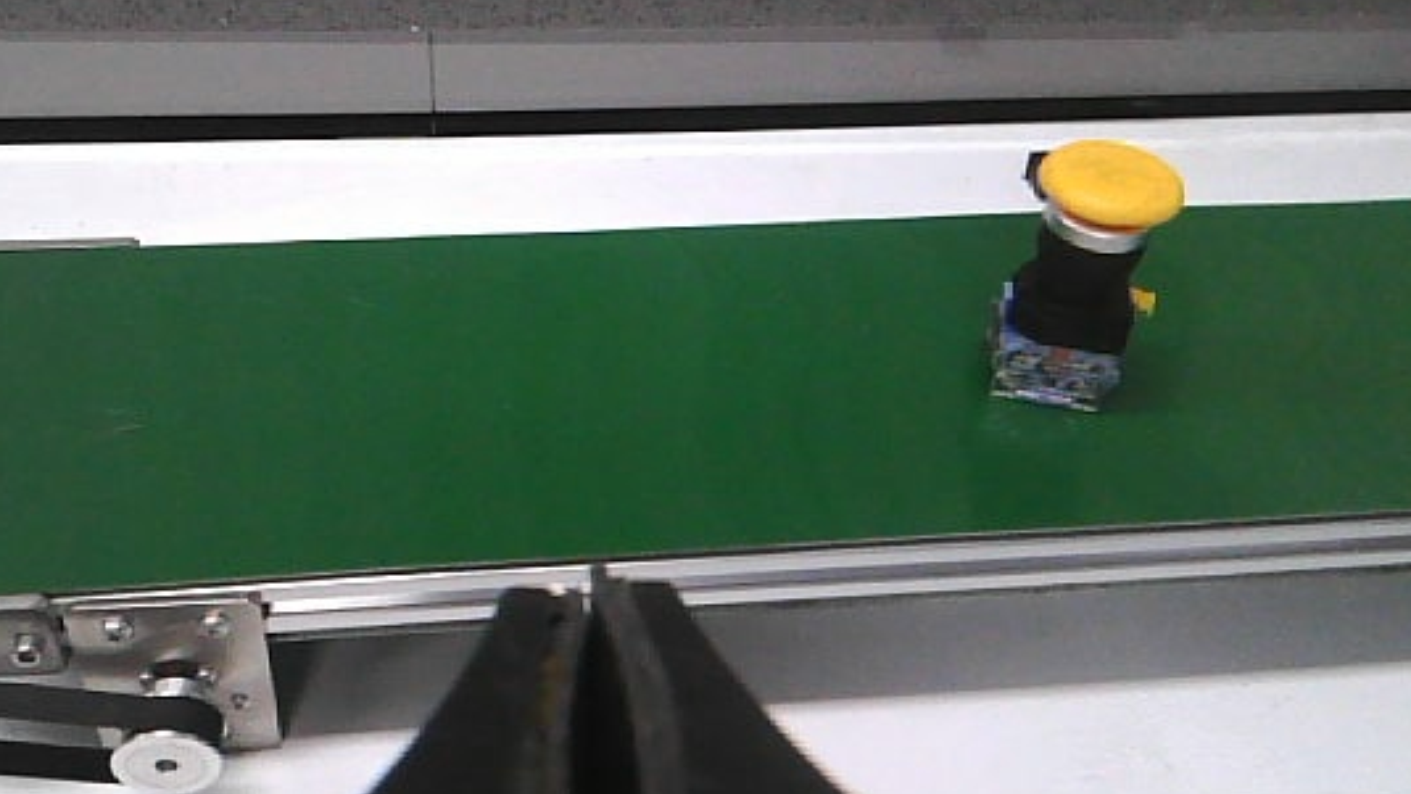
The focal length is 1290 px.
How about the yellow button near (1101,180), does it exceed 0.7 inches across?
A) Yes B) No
A
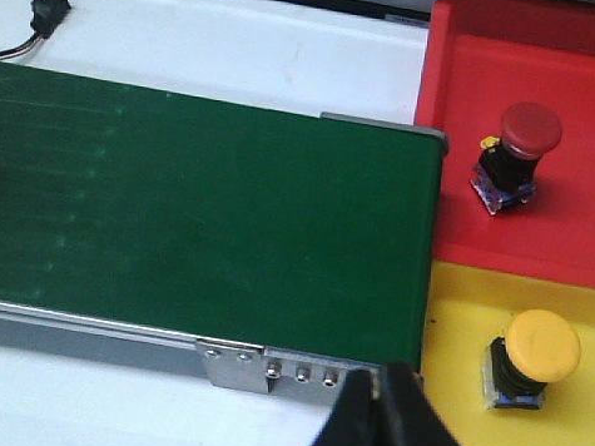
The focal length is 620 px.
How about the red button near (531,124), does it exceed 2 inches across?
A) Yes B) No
B
